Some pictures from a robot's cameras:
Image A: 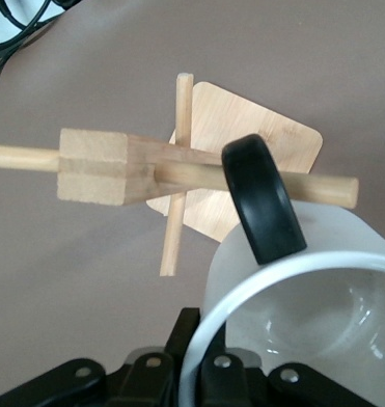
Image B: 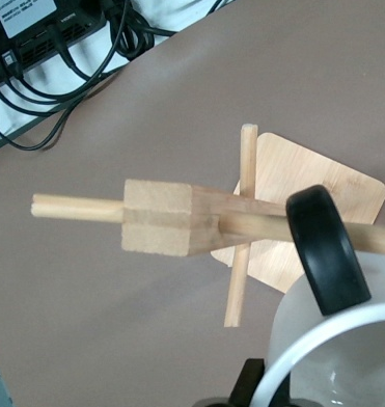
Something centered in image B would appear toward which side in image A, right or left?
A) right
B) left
B
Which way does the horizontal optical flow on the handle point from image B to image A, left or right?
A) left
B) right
A
